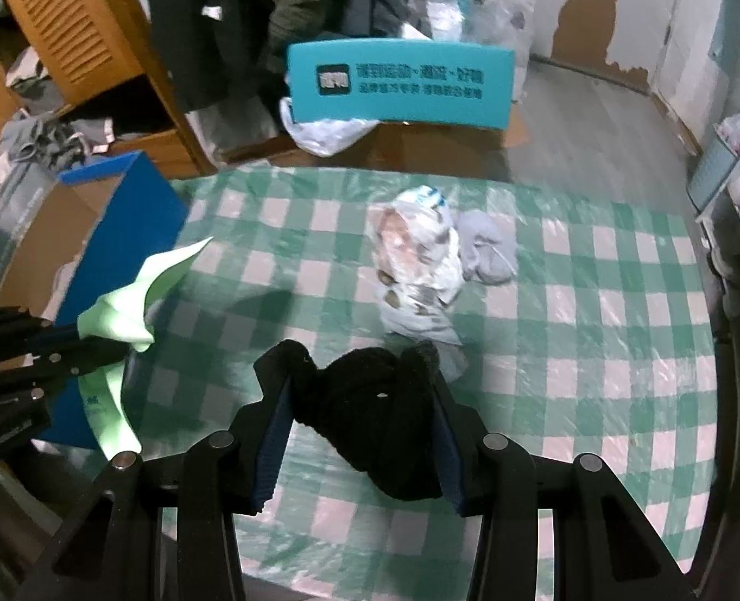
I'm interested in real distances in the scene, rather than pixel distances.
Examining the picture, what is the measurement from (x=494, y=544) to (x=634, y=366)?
0.30m

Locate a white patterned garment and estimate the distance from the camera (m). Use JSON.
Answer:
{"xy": [415, 269], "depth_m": 0.243}

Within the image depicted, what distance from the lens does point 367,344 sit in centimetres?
28.5

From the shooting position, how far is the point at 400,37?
0.38m

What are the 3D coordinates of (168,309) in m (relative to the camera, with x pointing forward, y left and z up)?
(0.295, 0.203, -0.010)

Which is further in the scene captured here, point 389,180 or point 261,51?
point 261,51

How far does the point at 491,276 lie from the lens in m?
0.27

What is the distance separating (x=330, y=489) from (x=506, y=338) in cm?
19.2

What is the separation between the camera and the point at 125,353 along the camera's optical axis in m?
0.15

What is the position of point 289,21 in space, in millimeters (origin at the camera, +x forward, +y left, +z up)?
(351, 112, 404)

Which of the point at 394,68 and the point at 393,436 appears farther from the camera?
the point at 394,68

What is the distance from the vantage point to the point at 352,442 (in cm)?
10.7

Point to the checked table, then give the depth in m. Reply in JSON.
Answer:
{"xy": [616, 334], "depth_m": 0.254}

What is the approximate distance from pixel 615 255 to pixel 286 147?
2.347ft

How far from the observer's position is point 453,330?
25.6cm

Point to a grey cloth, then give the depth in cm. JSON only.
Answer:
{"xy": [486, 247], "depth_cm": 26.2}

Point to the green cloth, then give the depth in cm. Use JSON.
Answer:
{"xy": [122, 312], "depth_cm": 12.8}

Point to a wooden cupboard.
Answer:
[62, 51]

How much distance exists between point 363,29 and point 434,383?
1.742 ft

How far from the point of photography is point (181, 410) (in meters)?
0.26

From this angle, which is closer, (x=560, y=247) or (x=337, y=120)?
(x=560, y=247)

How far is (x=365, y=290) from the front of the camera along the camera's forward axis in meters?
0.30
